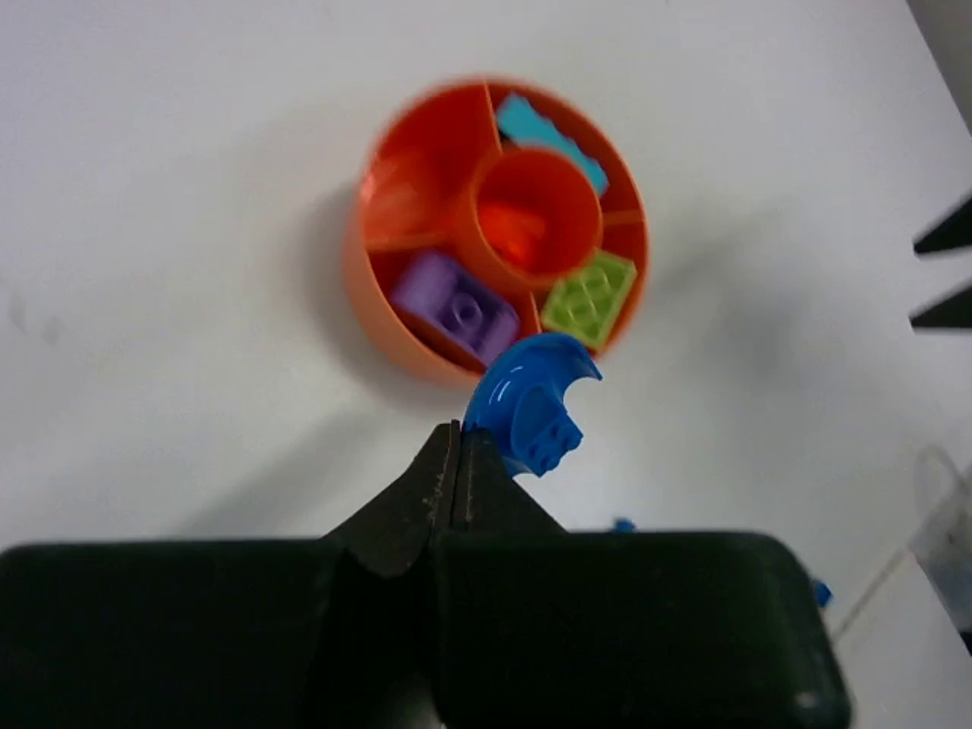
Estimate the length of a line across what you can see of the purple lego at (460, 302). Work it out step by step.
Real span ≈ 2.8 cm
Edges: (442, 331), (475, 281)
Span in pixels = √((475 - 442)² + (331 - 281)²) = 60 px
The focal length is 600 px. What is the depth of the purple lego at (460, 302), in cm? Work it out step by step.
Depth = focal length · real span / span in pixels = 600 · 2.8 / 60 = 28.0 cm
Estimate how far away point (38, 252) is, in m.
0.288
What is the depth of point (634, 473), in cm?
40.0
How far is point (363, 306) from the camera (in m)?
0.289
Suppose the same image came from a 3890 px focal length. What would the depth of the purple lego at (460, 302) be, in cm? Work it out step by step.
Depth = focal length · real span / span in pixels = 3890 · 2.8 / 60 = 181.5 cm
